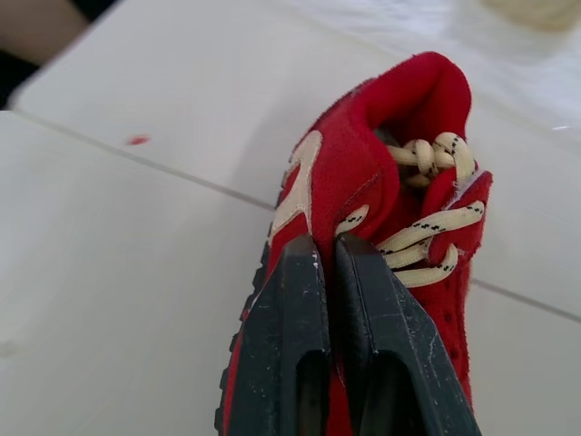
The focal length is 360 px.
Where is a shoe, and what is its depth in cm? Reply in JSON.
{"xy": [384, 172], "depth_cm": 9.5}
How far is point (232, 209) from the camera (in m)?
0.15
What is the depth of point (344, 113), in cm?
11.0
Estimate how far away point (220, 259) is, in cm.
13.8
